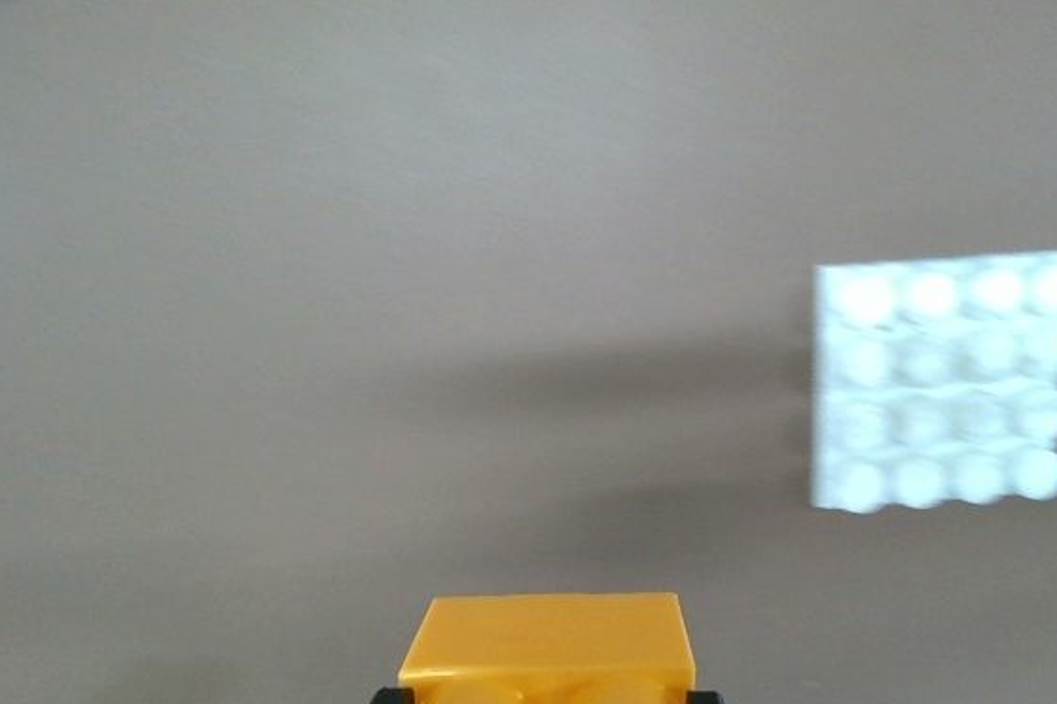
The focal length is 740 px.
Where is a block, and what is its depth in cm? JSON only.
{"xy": [949, 356], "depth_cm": 36.2}
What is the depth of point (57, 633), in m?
0.410
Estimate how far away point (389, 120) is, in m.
0.339
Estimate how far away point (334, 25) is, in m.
0.327
